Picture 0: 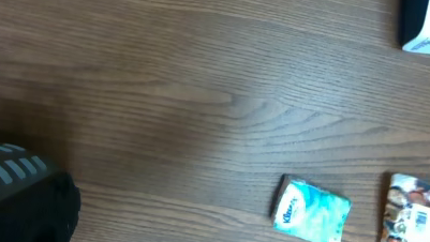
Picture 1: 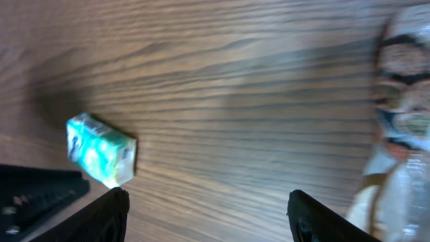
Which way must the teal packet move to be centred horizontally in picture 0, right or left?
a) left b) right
a)
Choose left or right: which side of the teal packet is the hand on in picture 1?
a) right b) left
a)
